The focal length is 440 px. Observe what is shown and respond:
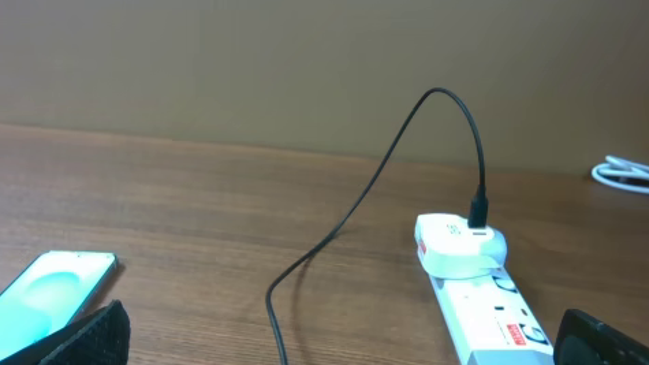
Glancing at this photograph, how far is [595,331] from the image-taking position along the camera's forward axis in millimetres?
80

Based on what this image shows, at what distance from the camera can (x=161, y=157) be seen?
1.993ft

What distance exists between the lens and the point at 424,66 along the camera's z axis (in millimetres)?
575

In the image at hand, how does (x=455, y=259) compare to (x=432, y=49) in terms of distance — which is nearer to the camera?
(x=455, y=259)

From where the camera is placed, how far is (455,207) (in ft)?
1.702

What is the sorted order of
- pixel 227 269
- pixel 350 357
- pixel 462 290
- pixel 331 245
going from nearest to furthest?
1. pixel 350 357
2. pixel 462 290
3. pixel 227 269
4. pixel 331 245

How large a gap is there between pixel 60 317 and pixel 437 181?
0.434 metres

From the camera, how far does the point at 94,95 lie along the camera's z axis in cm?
65.7

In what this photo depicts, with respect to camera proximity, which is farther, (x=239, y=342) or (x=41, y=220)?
(x=41, y=220)

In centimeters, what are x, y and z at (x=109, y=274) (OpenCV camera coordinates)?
(-18.6, 7.9, 39.4)

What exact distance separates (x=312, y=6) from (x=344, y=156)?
0.682 feet

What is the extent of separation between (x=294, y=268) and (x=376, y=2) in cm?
34.6

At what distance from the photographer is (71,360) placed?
78 mm

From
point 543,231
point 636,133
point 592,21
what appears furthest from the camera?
point 636,133

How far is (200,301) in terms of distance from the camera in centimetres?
36.8

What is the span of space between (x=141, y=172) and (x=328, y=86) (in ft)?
0.877

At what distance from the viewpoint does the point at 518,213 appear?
51.1 cm

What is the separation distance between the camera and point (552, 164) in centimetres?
61.4

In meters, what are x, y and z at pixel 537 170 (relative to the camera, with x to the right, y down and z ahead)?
(0.305, -0.018, 0.620)

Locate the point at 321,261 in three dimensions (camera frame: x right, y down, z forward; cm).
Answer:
(-0.2, 7.4, 42.0)

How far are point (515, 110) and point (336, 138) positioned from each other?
0.817ft

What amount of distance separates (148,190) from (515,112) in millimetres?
481

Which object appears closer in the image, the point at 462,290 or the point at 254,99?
the point at 462,290
